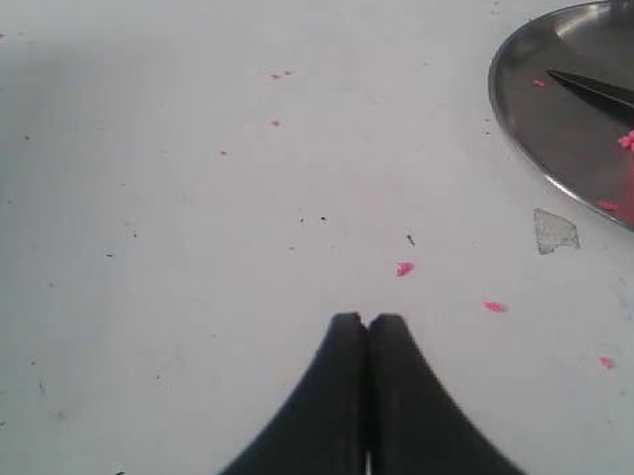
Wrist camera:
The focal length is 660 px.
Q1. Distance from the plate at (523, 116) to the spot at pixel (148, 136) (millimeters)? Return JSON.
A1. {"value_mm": 217}

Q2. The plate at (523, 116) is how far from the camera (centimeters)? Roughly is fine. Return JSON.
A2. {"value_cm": 38}

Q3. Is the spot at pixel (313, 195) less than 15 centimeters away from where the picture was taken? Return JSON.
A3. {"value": false}

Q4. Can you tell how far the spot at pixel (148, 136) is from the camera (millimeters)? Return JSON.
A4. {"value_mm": 375}

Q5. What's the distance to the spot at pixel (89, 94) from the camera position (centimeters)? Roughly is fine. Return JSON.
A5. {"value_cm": 40}

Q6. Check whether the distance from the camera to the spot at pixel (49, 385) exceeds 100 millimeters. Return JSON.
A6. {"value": true}

